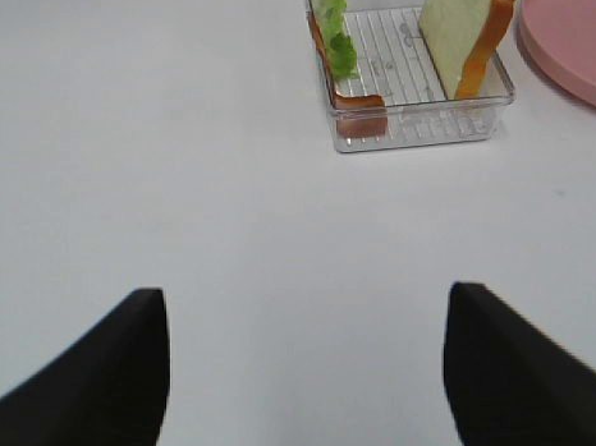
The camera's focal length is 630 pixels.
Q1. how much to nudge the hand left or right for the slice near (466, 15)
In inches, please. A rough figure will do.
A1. I'd say 5 in to the right.

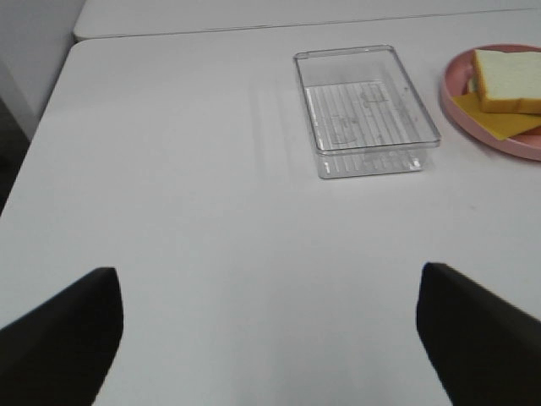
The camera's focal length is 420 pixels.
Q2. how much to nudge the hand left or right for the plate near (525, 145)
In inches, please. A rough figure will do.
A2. I'd say 11 in to the right.

